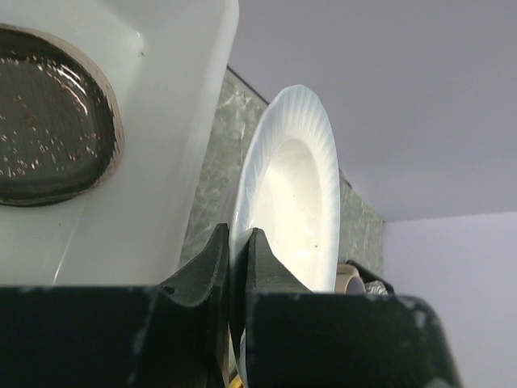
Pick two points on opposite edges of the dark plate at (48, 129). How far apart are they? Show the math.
Actual span ≈ 13.9 cm
Opposite edges: (57, 48), (57, 200)
Span in pixels = 200 - 48 = 152 px
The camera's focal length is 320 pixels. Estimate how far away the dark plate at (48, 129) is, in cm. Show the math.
Depth = focal length * actual span / span in pixels = 320 * 13.9 / 152 = 29.3 cm
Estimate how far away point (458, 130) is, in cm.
56.3
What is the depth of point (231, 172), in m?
0.48
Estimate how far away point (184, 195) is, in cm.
24.8
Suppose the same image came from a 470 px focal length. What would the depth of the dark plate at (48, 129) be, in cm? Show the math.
Depth = focal length * actual span / span in pixels = 470 * 13.9 / 152 = 43.0 cm
